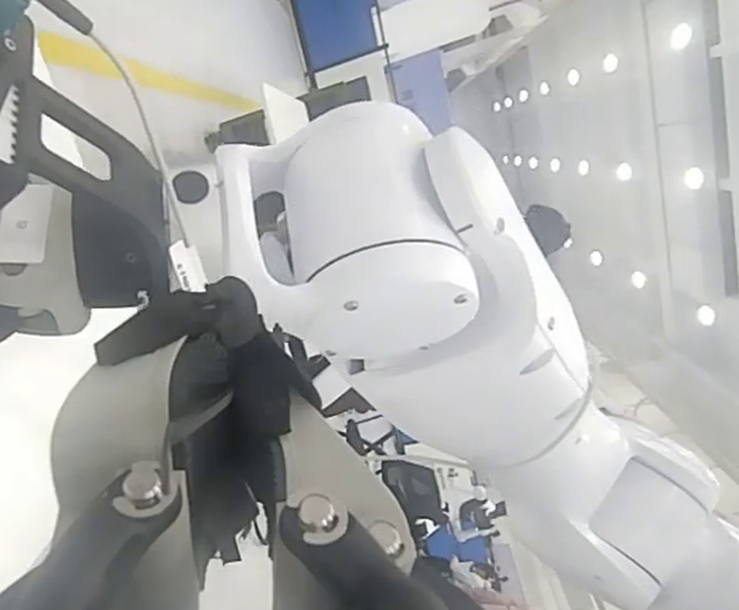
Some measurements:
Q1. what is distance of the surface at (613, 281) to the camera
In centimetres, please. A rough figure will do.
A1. Around 678 centimetres.

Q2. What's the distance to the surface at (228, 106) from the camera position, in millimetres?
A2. Around 3534 millimetres.

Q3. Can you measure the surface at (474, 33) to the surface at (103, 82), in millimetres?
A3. Around 5103 millimetres.

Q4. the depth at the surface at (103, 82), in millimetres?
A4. Around 2060 millimetres.

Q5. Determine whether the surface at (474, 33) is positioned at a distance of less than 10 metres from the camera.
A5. Yes.

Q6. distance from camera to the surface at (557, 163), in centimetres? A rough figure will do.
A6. Around 686 centimetres.

